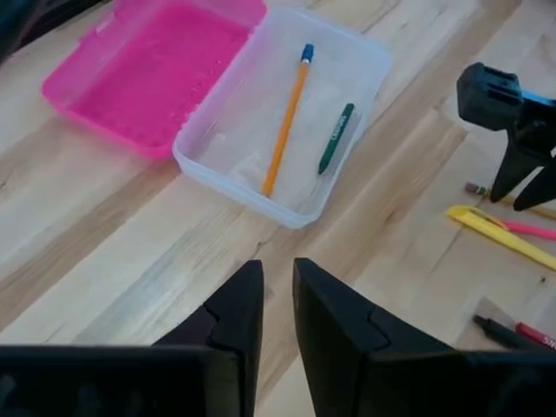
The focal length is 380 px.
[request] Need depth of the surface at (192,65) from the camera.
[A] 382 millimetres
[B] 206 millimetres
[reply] [A]
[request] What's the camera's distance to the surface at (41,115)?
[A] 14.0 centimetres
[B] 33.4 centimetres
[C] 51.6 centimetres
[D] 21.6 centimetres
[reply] [B]
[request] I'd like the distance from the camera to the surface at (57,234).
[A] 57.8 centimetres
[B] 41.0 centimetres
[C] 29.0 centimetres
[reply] [C]
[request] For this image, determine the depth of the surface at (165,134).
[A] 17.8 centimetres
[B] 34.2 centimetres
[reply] [B]
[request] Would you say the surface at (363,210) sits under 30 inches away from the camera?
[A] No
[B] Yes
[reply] [B]
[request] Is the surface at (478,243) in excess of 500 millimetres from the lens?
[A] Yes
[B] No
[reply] [B]
